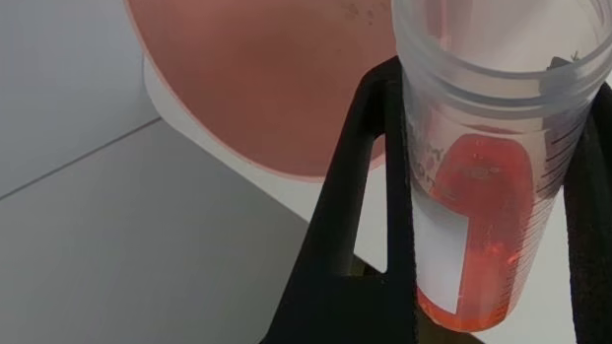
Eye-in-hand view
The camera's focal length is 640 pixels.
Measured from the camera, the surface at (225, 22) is 29.6 centimeters away.
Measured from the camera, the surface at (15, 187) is 39.1 centimeters away.
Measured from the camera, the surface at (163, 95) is 42.8 centimeters away.
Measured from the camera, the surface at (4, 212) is 39.4 centimeters away.
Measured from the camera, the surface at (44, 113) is 38.0 centimeters away.
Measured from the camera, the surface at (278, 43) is 30.2 centimeters away.
